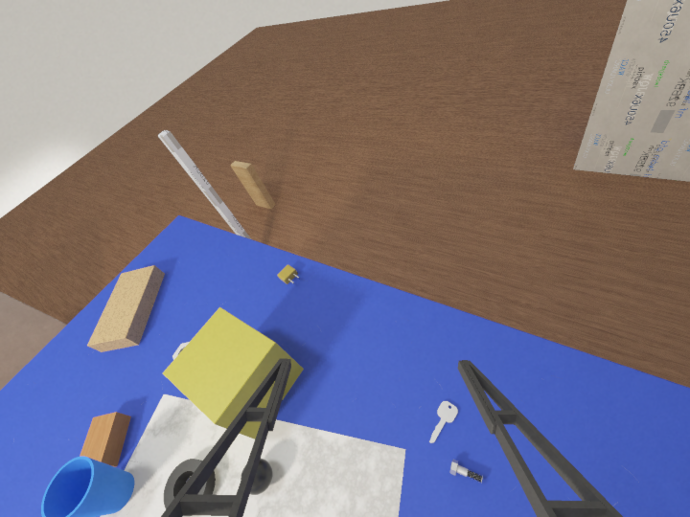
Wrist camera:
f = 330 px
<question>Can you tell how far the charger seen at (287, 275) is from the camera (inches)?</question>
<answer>22.6 in</answer>
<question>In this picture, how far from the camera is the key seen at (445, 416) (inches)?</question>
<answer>15.2 in</answer>
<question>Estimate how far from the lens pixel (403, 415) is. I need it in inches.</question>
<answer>15.8 in</answer>
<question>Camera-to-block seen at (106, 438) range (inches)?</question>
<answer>18.2 in</answer>
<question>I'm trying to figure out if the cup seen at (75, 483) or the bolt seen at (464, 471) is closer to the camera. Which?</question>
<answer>the bolt</answer>
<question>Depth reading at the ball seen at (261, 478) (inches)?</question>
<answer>14.7 in</answer>
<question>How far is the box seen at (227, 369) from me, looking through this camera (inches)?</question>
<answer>15.7 in</answer>
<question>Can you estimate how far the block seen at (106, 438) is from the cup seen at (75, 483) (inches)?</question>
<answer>2.3 in</answer>
